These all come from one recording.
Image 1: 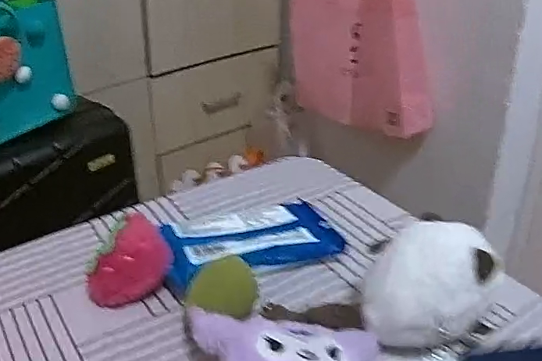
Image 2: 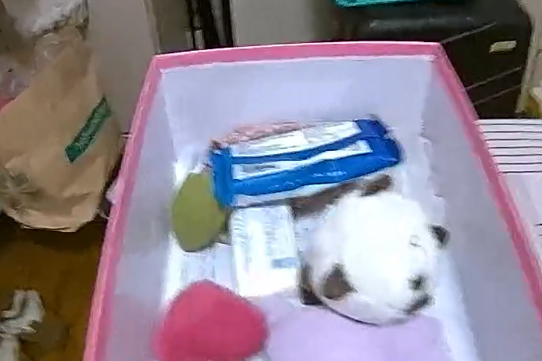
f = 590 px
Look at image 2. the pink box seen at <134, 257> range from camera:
12 in.
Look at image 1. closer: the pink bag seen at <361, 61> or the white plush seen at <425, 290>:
The white plush.
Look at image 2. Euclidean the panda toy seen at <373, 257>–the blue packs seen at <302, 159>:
5 in.
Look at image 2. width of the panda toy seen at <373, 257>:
3 in.
